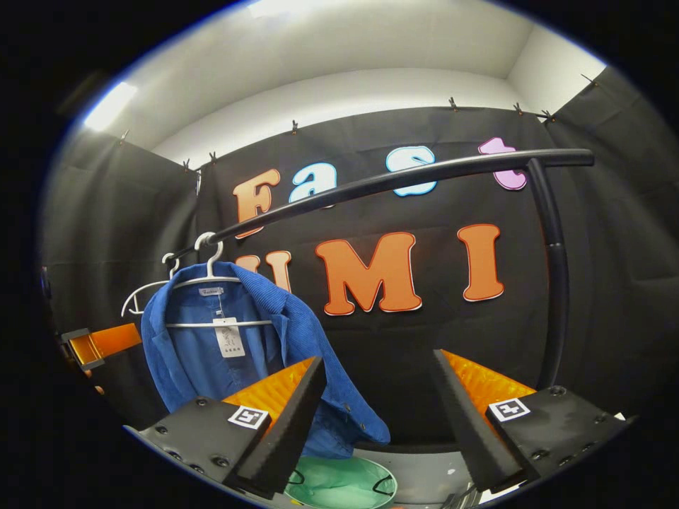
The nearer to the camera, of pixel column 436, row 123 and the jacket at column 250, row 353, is the jacket at column 250, row 353.
